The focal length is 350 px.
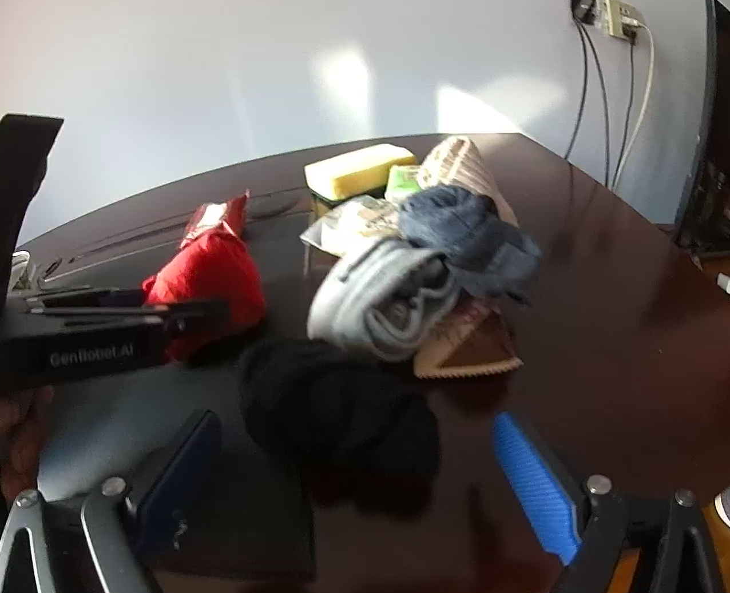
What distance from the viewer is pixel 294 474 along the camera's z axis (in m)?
0.138

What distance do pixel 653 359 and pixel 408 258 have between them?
0.537 ft

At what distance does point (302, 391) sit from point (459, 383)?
86 mm

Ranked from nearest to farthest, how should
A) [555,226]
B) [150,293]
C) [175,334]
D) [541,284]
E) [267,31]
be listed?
[175,334] < [150,293] < [541,284] < [555,226] < [267,31]

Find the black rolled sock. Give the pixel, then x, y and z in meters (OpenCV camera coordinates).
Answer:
(332,410), at (-0.011, 0.038, 0.113)

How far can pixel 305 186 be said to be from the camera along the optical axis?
39.5 centimetres

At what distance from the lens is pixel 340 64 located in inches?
17.76

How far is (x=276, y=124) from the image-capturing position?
50.3cm

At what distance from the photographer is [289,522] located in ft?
0.396

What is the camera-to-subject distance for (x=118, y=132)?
0.452m

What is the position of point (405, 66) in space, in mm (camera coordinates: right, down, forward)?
(65, -361, 460)

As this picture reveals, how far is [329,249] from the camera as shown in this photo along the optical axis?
0.858ft

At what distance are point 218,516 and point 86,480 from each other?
0.311 ft

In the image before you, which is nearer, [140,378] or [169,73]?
[140,378]

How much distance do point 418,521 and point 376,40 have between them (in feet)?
1.879

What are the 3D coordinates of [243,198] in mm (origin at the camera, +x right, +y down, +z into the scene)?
(-114, -93, 308)

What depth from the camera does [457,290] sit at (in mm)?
167

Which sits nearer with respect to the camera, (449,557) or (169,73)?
(449,557)
